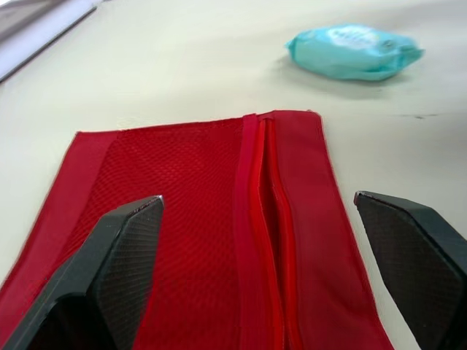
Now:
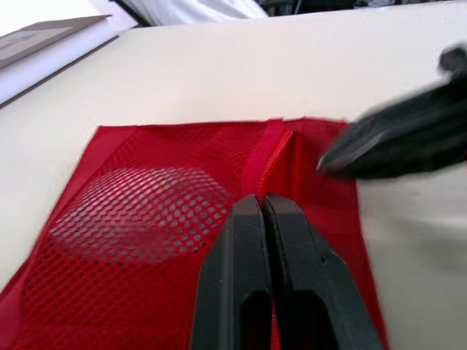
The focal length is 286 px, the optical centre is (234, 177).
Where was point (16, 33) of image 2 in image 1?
out of view
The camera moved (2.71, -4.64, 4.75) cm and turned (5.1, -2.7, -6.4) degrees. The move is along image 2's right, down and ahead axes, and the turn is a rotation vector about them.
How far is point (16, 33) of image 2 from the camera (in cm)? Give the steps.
In image 1: out of view, so can't triangulate
Depth ≈ 46.0 cm
